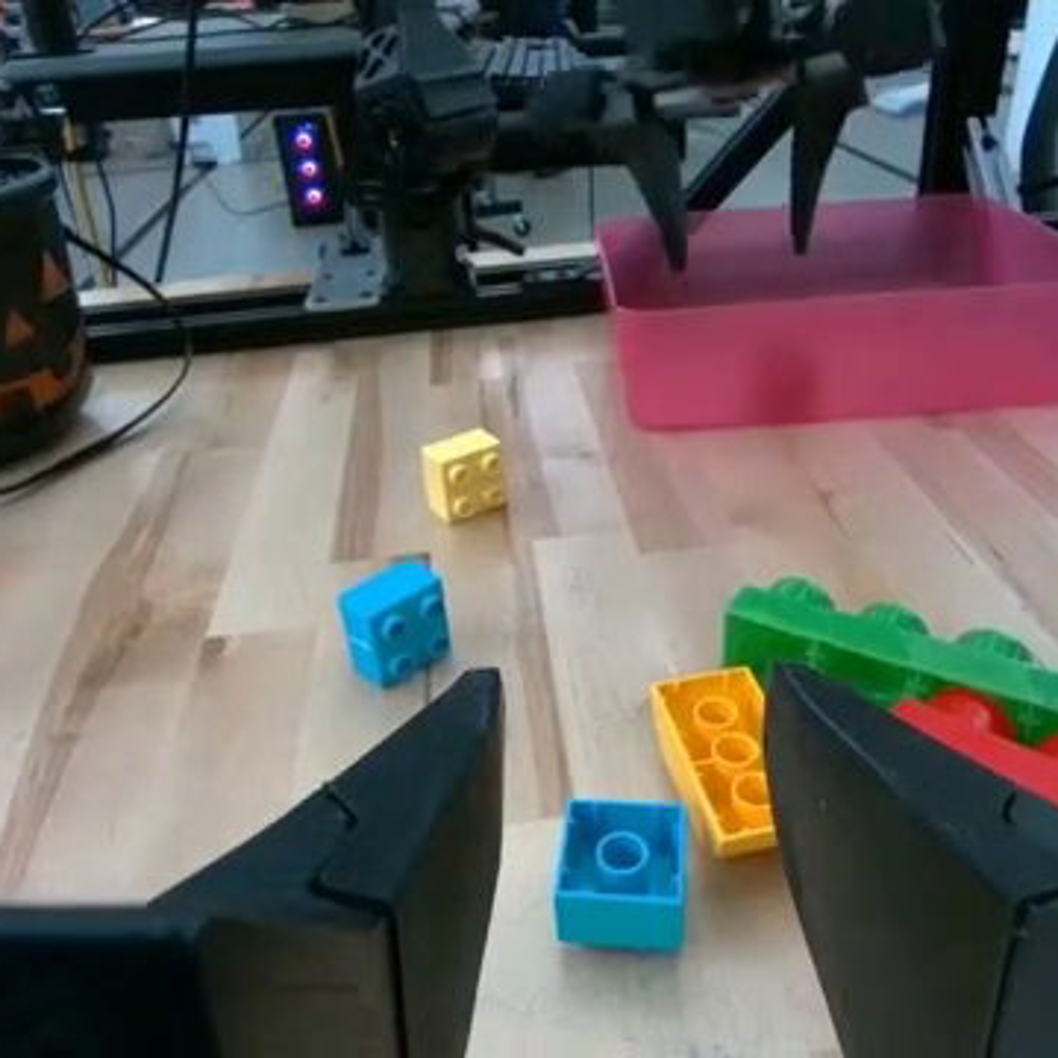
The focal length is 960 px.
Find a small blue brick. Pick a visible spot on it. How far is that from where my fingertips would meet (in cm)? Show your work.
Where the fingertips would meet: pixel (643, 704), depth ≈ 11.0 cm
Small blue brick: pixel (621, 871), depth ≈ 23.5 cm
Forward = object depth - fingertip depth = 23.5 - 11.0 = 12.5 cm
Right of the fingertips ≈ 0.6 cm
Down from the fingertips ≈ 6.3 cm
Total distance = √(forward² + right² + down²) = √(12.5² + 0.6² + 6.3²) = 14.0 cm
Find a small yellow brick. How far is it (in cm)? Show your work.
Pixel: (465, 480)
Opposite edges: (426, 488), (501, 463)
Size in pixels = √((501 - 426)² + (488 - 463)²) = 79 px
True size ≈ 3.5 cm
Depth = focal length × true size / size in pixels = 960 × 3.5 / 79 = 42.5 cm
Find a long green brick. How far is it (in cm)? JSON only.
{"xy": [871, 648], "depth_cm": 28.7}
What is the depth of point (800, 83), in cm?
41.7
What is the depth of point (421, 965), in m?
0.066
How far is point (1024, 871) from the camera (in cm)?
6.2
